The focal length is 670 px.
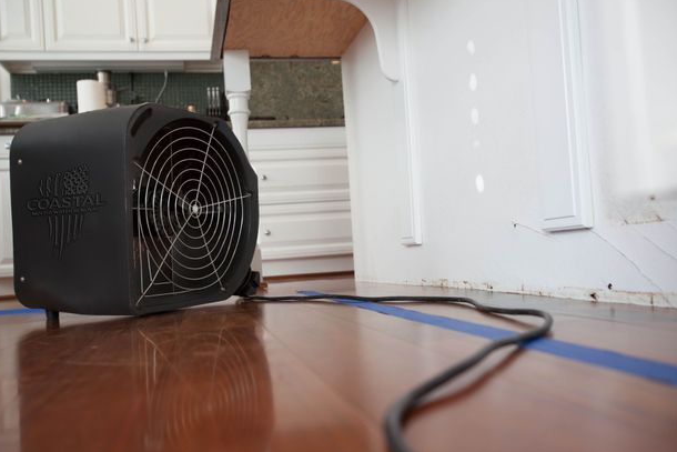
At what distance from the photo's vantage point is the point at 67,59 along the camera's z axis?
3718 mm

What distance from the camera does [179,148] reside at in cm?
130

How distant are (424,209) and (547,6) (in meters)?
0.73

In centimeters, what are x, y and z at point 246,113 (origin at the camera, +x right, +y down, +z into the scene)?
(-30, -37, 221)

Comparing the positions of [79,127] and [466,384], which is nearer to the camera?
[466,384]

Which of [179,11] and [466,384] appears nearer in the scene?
[466,384]

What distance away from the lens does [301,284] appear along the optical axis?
7.25 feet

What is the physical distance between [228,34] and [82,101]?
6.21 ft

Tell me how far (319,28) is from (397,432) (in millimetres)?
1897

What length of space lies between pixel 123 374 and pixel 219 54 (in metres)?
1.78

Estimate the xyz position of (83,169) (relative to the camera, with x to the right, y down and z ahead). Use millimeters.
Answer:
(-418, -93, 1100)

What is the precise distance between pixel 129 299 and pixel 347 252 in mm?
2448

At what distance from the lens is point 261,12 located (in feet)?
6.04

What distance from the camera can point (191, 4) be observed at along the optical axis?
12.5 ft

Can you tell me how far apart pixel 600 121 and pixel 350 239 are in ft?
8.55

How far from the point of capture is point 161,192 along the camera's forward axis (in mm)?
1187

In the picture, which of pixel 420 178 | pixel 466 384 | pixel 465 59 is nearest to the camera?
pixel 466 384

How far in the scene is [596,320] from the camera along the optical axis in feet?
2.42

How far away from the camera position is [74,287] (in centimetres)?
110

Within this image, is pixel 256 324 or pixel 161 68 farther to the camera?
pixel 161 68

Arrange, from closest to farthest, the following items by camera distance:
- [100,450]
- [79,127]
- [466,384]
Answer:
[100,450], [466,384], [79,127]

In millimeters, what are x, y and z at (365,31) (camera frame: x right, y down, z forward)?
(85, -607, 2098)

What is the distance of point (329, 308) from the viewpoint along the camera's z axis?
1.17 metres
